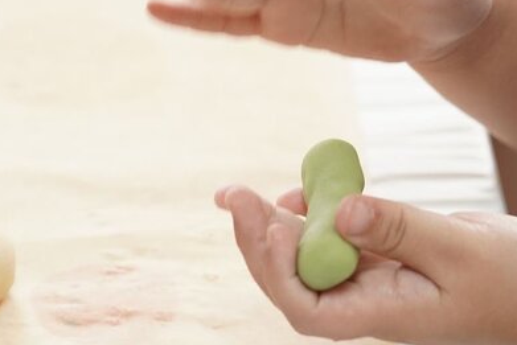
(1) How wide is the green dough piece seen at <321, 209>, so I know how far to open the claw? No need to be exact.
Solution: 19 millimeters.
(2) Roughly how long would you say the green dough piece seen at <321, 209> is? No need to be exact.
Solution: 50 millimeters.
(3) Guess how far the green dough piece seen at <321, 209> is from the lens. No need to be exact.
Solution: 611 millimeters.
